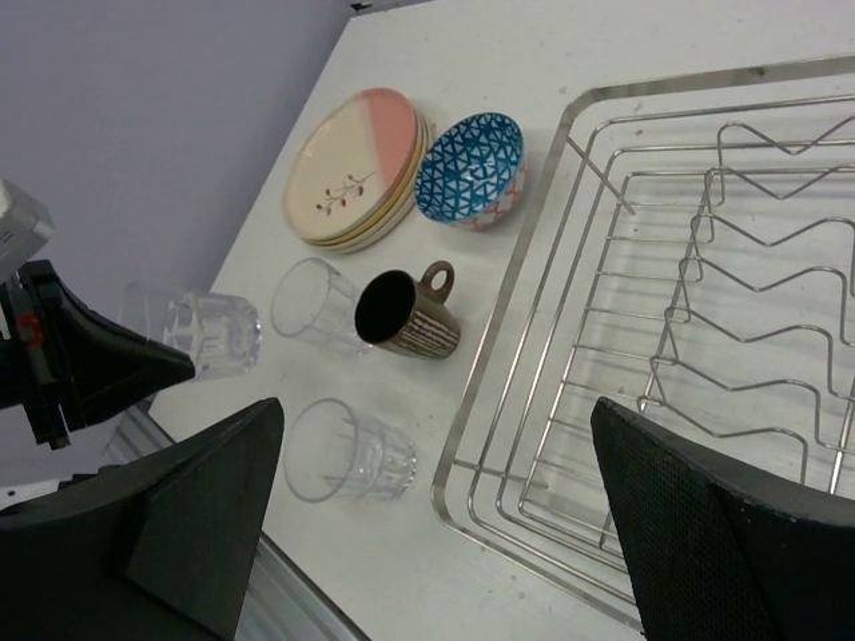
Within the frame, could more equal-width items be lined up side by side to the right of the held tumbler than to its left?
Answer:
Yes
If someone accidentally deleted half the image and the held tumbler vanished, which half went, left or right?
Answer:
Left
